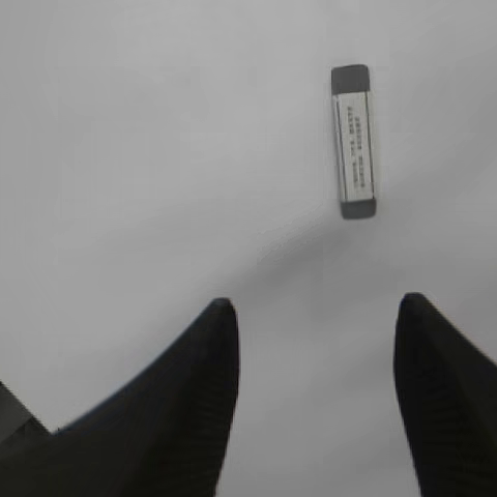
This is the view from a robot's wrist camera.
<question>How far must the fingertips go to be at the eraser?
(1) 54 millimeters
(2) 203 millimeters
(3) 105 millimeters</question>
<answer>3</answer>
